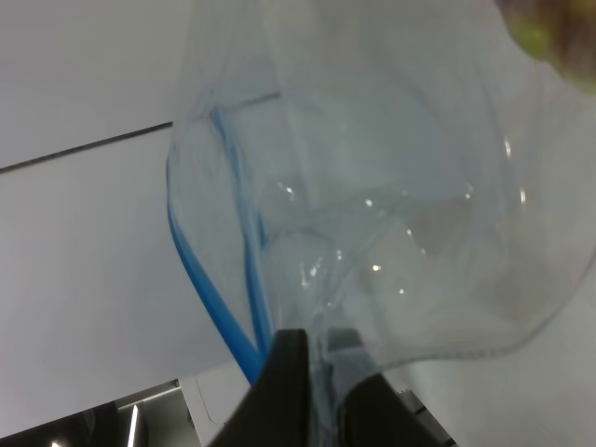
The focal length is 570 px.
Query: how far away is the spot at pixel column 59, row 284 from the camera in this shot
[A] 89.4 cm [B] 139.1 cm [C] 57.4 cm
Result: [C]
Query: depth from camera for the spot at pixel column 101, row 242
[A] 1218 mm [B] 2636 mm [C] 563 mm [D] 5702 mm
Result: [C]
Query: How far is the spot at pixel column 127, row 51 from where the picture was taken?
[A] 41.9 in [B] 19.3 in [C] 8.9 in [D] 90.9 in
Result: [B]
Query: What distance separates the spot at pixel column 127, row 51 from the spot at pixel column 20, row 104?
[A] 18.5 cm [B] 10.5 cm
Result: [B]
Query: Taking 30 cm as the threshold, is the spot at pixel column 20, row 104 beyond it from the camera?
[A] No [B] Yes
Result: [B]
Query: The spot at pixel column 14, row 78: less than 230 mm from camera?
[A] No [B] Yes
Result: [A]
